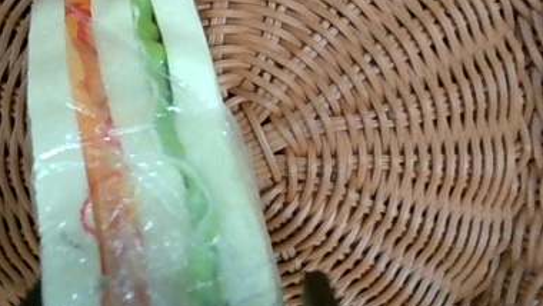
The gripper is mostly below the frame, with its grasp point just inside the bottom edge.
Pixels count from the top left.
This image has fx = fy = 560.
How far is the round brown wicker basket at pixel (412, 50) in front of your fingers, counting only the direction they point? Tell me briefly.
Approx. 0.036m.
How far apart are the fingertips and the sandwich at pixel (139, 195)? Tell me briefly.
Close to 0.053m.
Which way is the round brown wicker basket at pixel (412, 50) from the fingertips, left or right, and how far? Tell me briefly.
0.074m right, approximately.
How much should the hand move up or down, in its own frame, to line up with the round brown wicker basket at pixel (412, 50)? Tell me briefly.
Offset is 0.070m up.
